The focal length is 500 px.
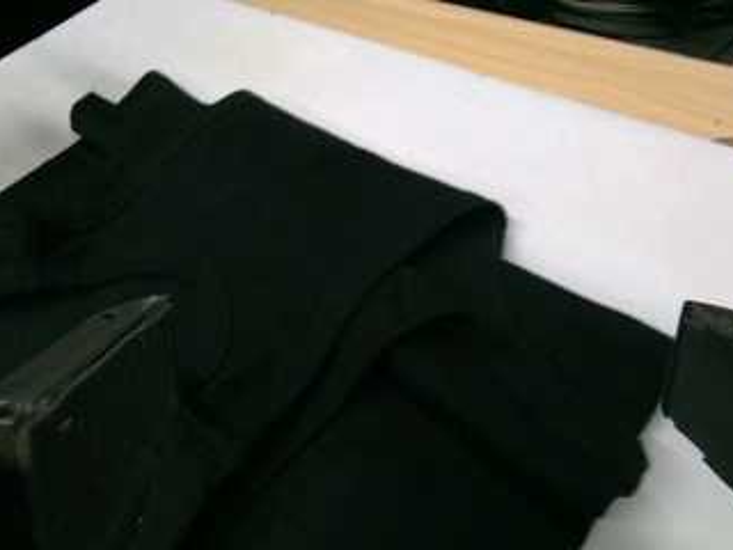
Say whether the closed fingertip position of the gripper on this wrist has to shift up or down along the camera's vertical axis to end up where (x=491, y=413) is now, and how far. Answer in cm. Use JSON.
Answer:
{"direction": "down", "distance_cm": 4.2}

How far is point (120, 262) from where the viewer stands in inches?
10.47

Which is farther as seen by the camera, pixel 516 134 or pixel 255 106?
pixel 255 106

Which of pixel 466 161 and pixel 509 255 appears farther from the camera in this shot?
pixel 466 161

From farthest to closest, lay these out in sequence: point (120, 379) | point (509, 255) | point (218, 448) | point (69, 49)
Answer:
point (69, 49) → point (509, 255) → point (218, 448) → point (120, 379)

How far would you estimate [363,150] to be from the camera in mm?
273

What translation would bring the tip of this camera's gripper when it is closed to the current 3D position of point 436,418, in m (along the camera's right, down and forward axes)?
(0.016, 0.047, 0.073)

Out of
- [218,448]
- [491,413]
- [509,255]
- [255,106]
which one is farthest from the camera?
[255,106]

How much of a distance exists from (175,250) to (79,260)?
0.192 feet

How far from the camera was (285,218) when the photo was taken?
262 millimetres

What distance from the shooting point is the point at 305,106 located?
0.32 meters

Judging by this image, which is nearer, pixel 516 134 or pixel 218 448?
pixel 218 448

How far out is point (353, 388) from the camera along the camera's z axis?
0.20 m

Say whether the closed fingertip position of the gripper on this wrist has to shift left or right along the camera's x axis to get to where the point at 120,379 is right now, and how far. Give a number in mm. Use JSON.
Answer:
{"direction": "left", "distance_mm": 43}

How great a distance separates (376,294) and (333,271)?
2.9cm

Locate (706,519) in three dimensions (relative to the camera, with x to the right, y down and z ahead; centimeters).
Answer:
(10.7, 7.7, 15.4)

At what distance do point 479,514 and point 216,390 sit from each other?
115 millimetres

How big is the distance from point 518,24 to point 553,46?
0.133 feet

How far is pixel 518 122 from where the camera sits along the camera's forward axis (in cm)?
27.6

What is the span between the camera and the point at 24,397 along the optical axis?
0.06 meters

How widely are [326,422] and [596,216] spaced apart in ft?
0.50

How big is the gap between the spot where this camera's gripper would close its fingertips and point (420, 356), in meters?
0.09

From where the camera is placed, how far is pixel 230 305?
23.5 centimetres

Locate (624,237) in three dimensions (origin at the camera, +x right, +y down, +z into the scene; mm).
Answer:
(115, -17, 220)

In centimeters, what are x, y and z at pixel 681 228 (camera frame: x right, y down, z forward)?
(13.9, -2.1, 21.8)

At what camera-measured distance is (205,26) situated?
1.368ft
